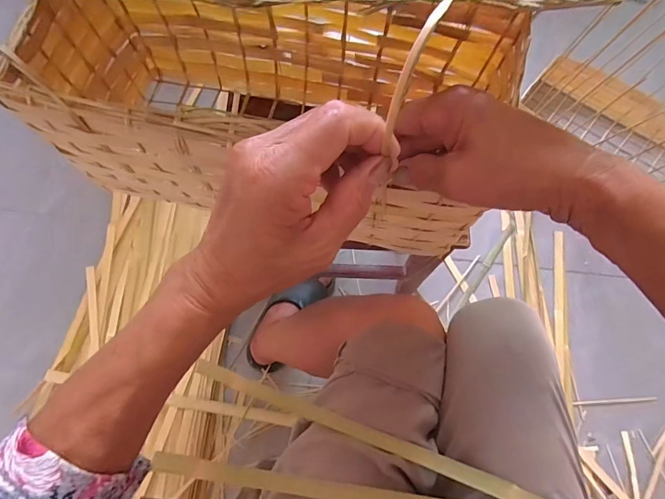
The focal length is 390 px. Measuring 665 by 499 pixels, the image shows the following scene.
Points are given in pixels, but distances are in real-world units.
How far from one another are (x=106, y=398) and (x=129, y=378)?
1.7 cm

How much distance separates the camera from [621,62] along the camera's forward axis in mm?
1027

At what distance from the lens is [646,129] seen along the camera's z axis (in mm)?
995

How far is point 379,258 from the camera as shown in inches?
33.53

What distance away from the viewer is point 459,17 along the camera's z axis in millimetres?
363

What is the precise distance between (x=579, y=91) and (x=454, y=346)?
901 millimetres

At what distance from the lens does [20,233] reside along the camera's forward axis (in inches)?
34.60

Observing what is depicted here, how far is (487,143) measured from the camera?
0.720 ft

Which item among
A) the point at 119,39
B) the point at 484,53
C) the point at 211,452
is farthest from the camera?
the point at 211,452

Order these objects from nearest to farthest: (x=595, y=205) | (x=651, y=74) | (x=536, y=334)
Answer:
(x=595, y=205)
(x=536, y=334)
(x=651, y=74)

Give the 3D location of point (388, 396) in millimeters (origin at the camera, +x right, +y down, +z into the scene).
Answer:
(52, 136, 367)

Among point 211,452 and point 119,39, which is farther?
point 211,452

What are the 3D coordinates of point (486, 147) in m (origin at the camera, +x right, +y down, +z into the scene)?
(0.086, -0.058, 0.219)

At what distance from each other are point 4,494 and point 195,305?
13.3 cm

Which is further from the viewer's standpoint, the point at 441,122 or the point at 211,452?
the point at 211,452

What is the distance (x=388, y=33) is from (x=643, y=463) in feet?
2.92

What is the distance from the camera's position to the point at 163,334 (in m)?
0.21

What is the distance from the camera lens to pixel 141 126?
29.7 cm

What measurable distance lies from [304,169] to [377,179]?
2.08 inches

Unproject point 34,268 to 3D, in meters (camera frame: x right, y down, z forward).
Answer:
(-0.673, 0.043, 0.877)

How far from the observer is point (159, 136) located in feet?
1.00

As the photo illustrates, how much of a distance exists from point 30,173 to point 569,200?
1074 mm

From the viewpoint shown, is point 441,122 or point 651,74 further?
point 651,74
